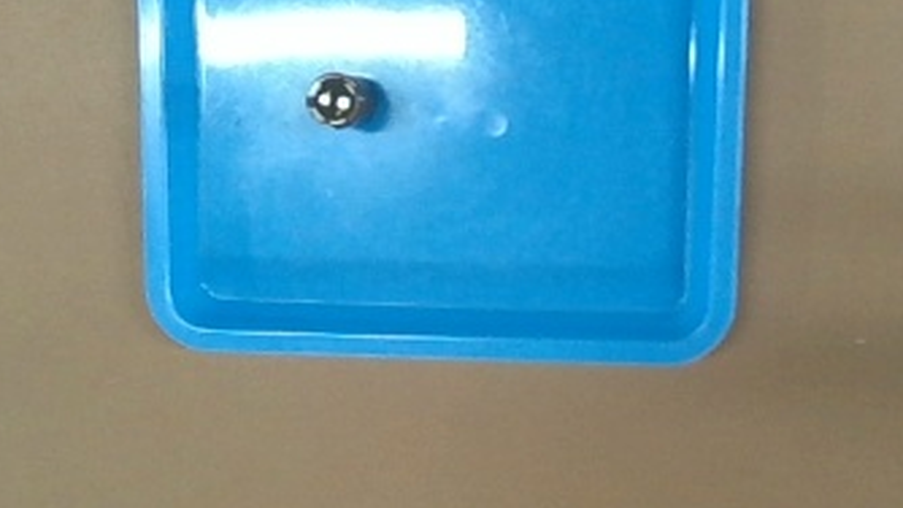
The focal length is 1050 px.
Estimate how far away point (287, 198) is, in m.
0.61
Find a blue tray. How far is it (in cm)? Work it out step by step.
Pixel: (533, 36)
Endpoints: (144, 121), (742, 121)
Apparent size = 742 - 144 = 598 px
Physical size ≈ 33.2 cm
Depth = focal length × physical size / apparent size = 1050 × 33.2 / 598 = 58.3 cm
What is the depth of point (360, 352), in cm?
59.8
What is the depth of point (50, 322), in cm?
63.1
